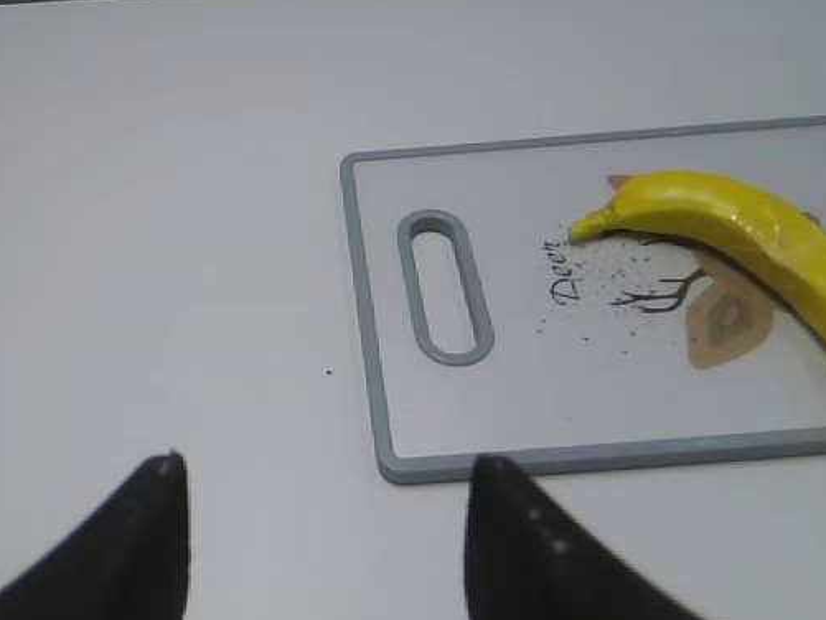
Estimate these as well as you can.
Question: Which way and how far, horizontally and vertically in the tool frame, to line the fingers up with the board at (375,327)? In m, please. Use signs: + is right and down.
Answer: +0.028, +0.086

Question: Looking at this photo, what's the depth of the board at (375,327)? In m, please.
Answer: 0.417

